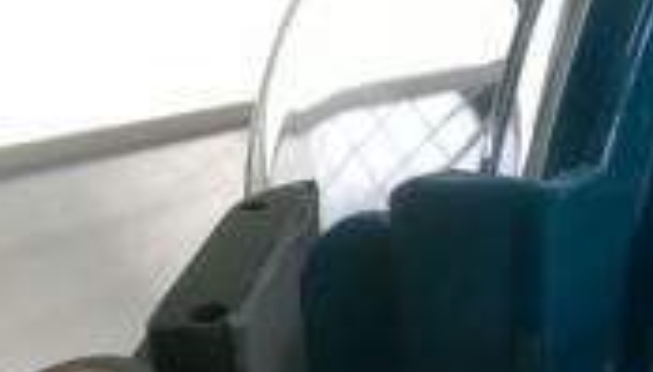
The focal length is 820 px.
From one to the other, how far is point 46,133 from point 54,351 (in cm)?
11.2

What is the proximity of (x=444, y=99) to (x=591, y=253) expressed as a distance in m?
0.033

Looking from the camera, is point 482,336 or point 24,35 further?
point 24,35

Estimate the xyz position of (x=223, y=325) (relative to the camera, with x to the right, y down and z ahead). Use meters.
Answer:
(-0.009, 0.013, 0.078)

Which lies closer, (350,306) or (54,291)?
(350,306)

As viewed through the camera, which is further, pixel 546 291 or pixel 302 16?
pixel 302 16

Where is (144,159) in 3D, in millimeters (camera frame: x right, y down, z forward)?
(-89, -12, 434)

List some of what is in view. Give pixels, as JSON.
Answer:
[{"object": "glass bowl", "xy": [422, 58]}]

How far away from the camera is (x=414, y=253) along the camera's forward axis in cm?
8.8

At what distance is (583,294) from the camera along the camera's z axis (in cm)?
8.7

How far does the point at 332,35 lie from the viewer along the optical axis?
150 millimetres

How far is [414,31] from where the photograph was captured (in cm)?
12.6

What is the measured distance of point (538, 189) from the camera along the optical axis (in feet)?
0.263

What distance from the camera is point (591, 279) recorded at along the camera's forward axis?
0.288 feet

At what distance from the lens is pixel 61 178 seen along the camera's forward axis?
1.318ft

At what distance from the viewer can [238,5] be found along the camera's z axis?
55.1 cm

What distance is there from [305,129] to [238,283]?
64mm
